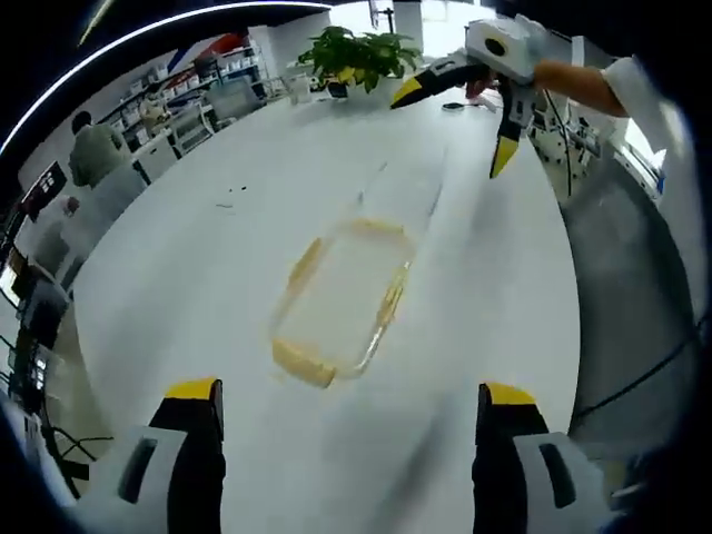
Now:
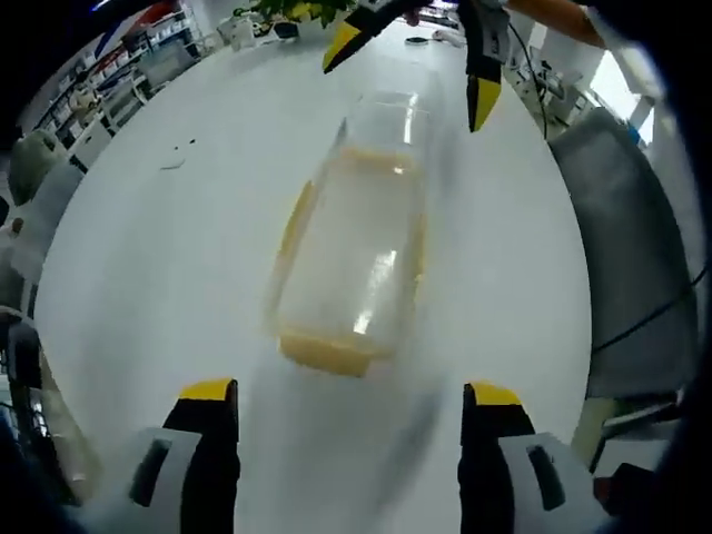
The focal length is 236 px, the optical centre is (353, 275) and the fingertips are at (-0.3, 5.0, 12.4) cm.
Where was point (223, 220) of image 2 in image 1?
[254, 257]
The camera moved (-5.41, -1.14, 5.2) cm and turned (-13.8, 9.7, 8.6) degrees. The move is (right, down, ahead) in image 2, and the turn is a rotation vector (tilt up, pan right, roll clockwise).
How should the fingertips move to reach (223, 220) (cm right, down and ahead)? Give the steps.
In image 1: (254, 257)
Lens distortion: too large to triangulate
Depth ≈ 20.4 cm
Right of the camera ≈ -12.9 cm
Down from the camera ≈ -5.4 cm
Offset = (right, down, depth) - fingertips = (-12.9, -5.4, 20.4) - (-0.3, 5.0, 12.4) = (-12.6, -10.4, 8.0) cm
If I closed now, would that point be between the fingertips? no
